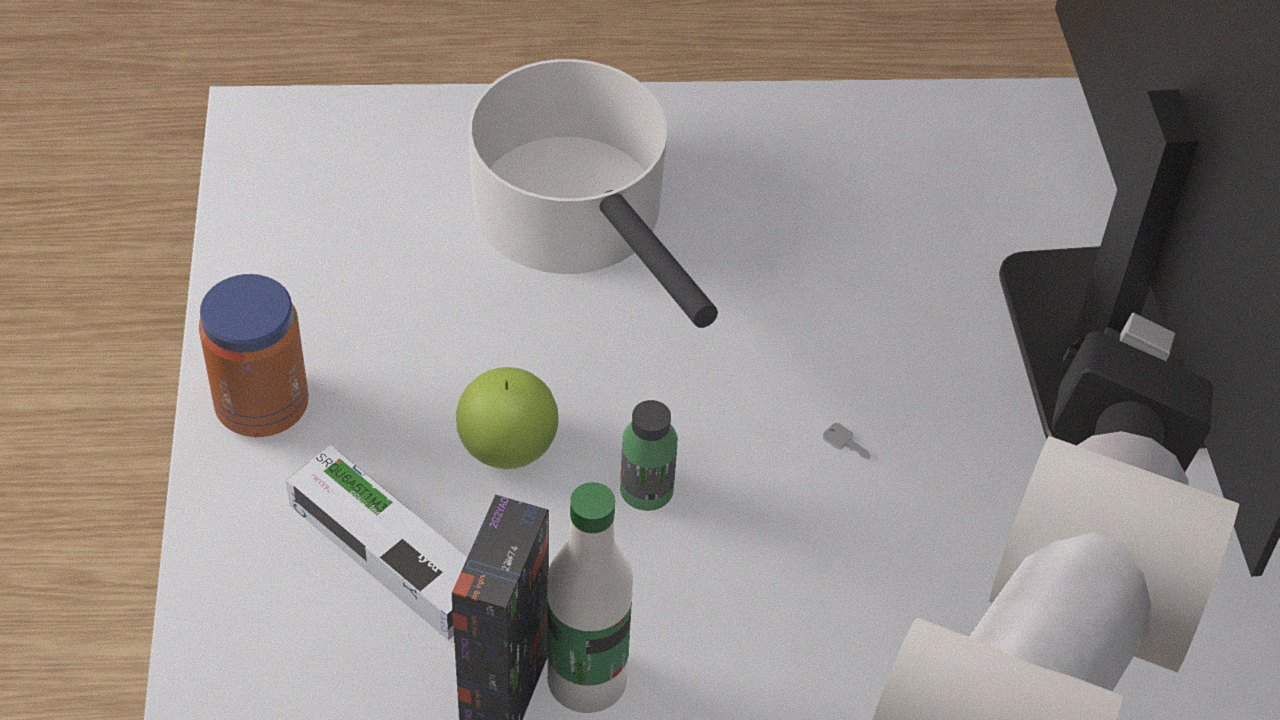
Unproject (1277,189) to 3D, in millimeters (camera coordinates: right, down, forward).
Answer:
(432, -116, 1470)

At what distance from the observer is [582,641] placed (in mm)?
1526

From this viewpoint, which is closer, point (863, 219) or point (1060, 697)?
point (1060, 697)

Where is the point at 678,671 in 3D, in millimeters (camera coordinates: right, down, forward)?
(29, 234, 1629)

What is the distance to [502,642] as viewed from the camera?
146.5 cm

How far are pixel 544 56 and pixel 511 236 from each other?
1301mm

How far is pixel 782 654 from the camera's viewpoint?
1642 millimetres

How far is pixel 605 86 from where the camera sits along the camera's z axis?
6.282 ft

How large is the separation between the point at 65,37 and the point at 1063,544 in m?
2.270

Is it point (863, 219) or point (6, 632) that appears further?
point (6, 632)

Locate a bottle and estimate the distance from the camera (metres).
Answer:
(589, 607), 1.494 metres

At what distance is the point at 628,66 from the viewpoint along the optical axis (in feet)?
10.187

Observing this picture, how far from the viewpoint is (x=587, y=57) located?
10.216 ft

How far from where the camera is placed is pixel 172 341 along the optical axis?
2.761 metres

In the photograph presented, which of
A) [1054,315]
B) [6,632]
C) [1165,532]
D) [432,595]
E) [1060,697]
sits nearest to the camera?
[1060,697]

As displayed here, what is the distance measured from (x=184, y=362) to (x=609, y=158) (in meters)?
0.426

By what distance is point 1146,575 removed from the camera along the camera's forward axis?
1164 millimetres

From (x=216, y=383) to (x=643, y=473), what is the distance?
13.56 inches
